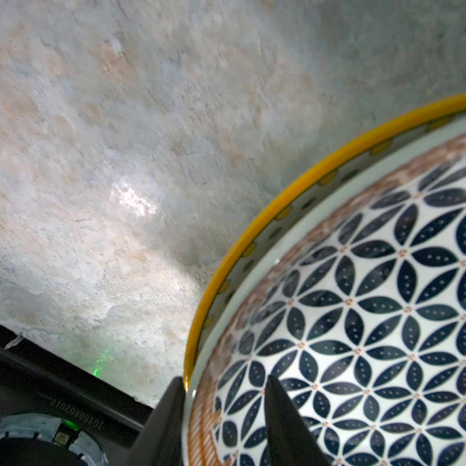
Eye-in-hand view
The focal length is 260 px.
### Question for the scene: gripper goes 1 cm ahead in its facing direction — is the star-patterned plate at (420, 319) still beyond it?
Yes.

### what's the side-to-side gap from the fingers to the star-patterned plate at (420, 319)
8.4 cm to the right, approximately.

### Along the tool's up/down axis, how far is the star-patterned plate at (420, 319) from the gripper's pointing line?
0.9 cm up in the wrist view.

